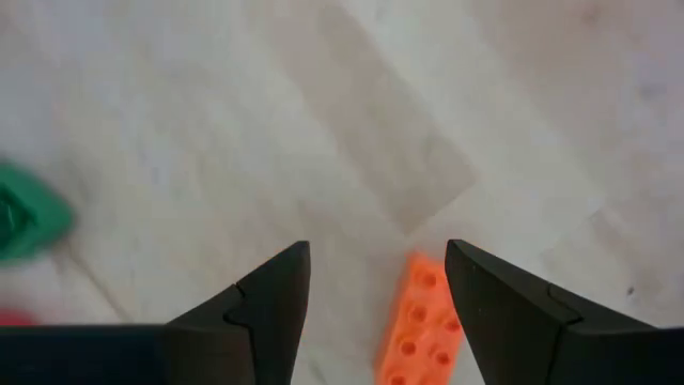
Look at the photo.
Along the viewing direction, how far away is the orange brick @ (421, 321)? Tell me briefly.
Maybe 16.4 centimeters.
Checking: how far is pixel (575, 30) from my camera right now? Answer in a sentence.
That's 17.6 centimeters.
How far does pixel (414, 135) sit from pixel (575, 30)? Tell me briefly.
Approximately 10.0 centimeters.
